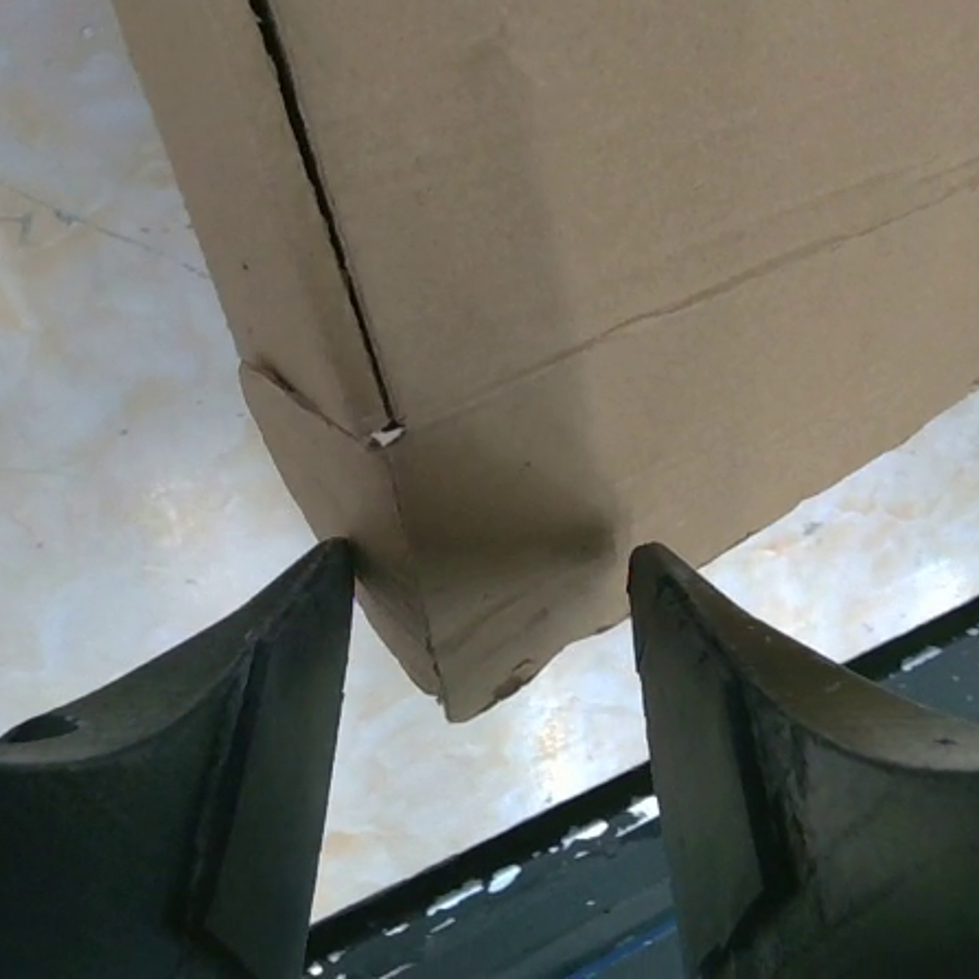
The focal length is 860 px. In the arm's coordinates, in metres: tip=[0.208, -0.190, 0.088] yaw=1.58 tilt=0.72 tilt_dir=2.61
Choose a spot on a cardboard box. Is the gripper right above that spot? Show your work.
Cardboard box: at (609, 233)
Going straight down, the gripper lands at: (502, 564)
Offset right in the image ≈ 0.017 m
Offset up in the image ≈ 0.056 m
Image right, in the arm's axes = (cos(yaw), sin(yaw)) = (cos(1.58), sin(1.58)) = (-0.009, 1.000)
Image up, in the arm's axes = (-sin(yaw), cos(yaw)) = (-1.000, -0.009)
Move = offset right × image right + offset up × image up = 0.017 × (-0.009, 1.000) + 0.056 × (-1.000, -0.009) = (-0.056, 0.016) m
Goal = tip + move = (0.208, -0.190) + (-0.056, 0.016) = (0.152, -0.174) m
Length of the move = √((-0.056)² + 0.016²) = 0.058 m
Lined up (within 0.02 m)? 0.058 ≥ 0.02, so no
